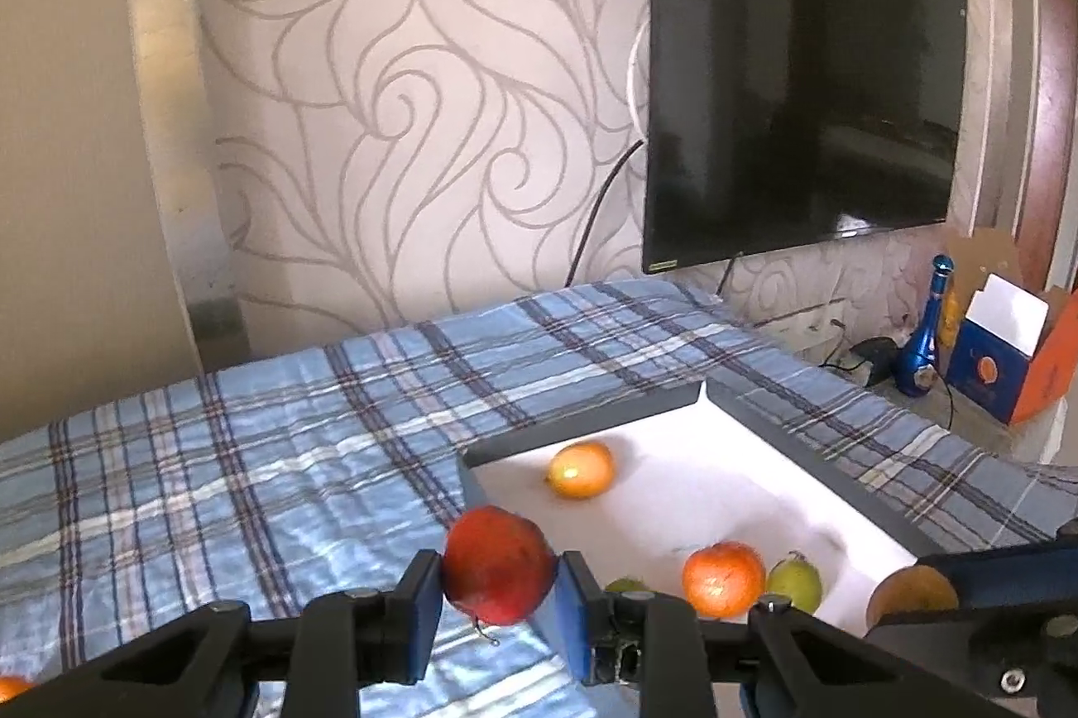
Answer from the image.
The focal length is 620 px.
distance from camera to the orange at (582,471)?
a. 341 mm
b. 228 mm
a
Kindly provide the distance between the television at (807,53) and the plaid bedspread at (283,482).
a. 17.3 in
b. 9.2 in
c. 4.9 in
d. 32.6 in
d
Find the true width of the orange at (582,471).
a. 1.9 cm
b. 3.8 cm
b
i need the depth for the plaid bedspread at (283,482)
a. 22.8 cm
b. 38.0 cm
b
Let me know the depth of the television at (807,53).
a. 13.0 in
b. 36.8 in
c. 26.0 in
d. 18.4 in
c
